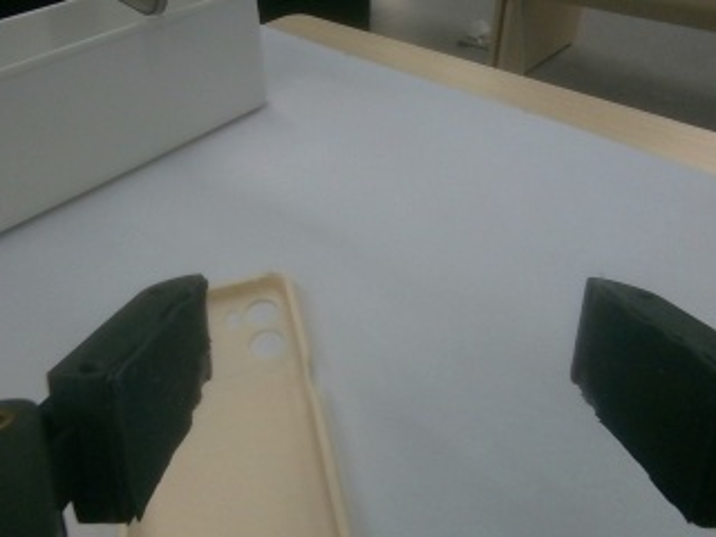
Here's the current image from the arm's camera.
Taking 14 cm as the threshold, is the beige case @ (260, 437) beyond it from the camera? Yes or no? yes
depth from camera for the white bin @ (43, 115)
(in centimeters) 29.4 cm.
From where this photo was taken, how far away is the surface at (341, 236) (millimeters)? Somewhere near 296 mm.
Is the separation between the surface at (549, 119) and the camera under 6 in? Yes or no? no
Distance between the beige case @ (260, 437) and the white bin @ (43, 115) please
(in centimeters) roughly 24.2 cm
